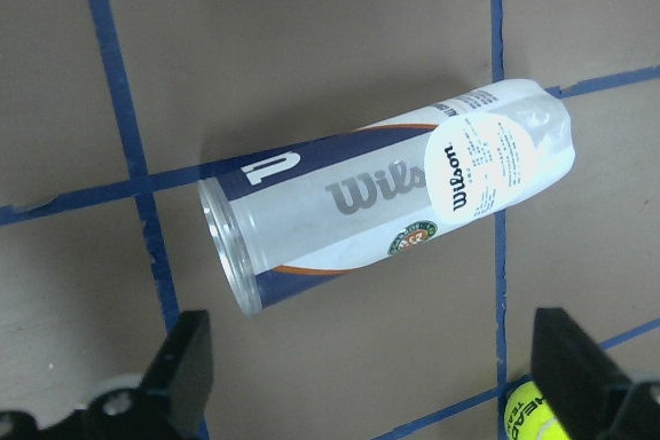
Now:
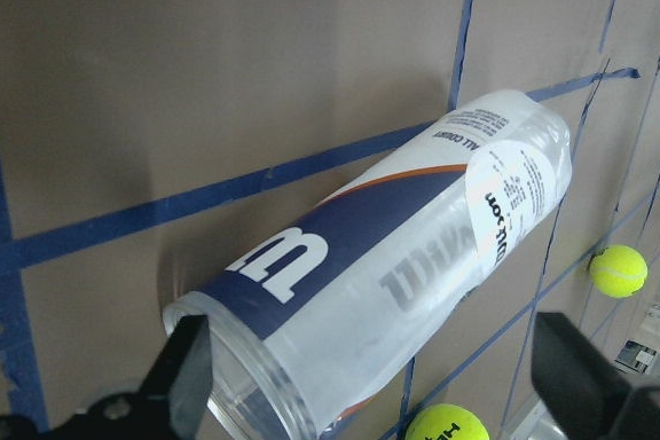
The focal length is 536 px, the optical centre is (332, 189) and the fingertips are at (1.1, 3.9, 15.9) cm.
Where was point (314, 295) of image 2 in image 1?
[274, 184]
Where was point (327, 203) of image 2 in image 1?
[321, 138]
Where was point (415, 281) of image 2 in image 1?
[357, 195]
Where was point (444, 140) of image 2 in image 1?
[432, 108]
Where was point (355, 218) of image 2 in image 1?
[329, 147]
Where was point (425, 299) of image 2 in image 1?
[365, 211]
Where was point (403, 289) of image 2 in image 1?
[344, 197]
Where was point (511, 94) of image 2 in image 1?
[520, 81]
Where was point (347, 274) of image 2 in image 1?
[303, 177]
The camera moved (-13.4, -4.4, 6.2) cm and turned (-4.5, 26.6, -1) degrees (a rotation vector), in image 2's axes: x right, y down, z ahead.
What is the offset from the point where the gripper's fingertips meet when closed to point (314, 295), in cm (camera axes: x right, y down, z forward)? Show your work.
Same point in image 1: (274, 184)
Lens distortion: small
Corrected for the turn = (274, 184) rotated by (4.5, -26.6, 1) degrees = (-14, 132)
Parallax in x = -14 - 314 = -328 px
Pixels from centre = -14 - 332 = -346 px
Depth = (focal length · move right - pixels from centre · move ahead) / parallax = (536 · (-13.4) - (-346) · 6.2) / (-328) = (-7182.4 - (-2145.2)) / (-328) = -5037.2 / (-328) = 15.4 cm
Right of the camera = (x - centre x) · depth / focal length = (314 - 332) · 15.4 / 536 = -0.5 cm
Down from the camera = (y - centre y) · depth / focal length = (295 - 189) · 15.4 / 536 = 3.0 cm
From the fingertips = (right, down, depth) - fingertips = (-0.5, 3.0, 15.4) - (1.1, 3.9, 15.9) = (-1.6, -0.9, -0.5) cm
Is that point where the fingertips would close? yes
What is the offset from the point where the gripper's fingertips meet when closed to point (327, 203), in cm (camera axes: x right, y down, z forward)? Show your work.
Same point in image 1: (321, 138)
Lens distortion: small
Corrected for the turn = (321, 138) rotated by (4.5, -26.6, 1) degrees = (49, 82)
Parallax in x = 49 - 327 = -278 px
Pixels from centre = 49 - 332 = -283 px
Depth = (focal length · move right - pixels from centre · move ahead) / parallax = (536 · (-13.4) - (-283) · 6.2) / (-278) = (-7182.4 - (-1754.6)) / (-278) = -5427.8 / (-278) = 19.5 cm
Right of the camera = (x - centre x) · depth / focal length = (327 - 332) · 19.5 / 536 = -0.2 cm
Down from the camera = (y - centre y) · depth / focal length = (203 - 189) · 19.5 / 536 = 0.5 cm
From the fingertips = (right, down, depth) - fingertips = (-0.2, 0.5, 19.5) - (1.1, 3.9, 15.9) = (-1.3, -3.4, 3.6) cm
Is that point where the fingertips would close? no
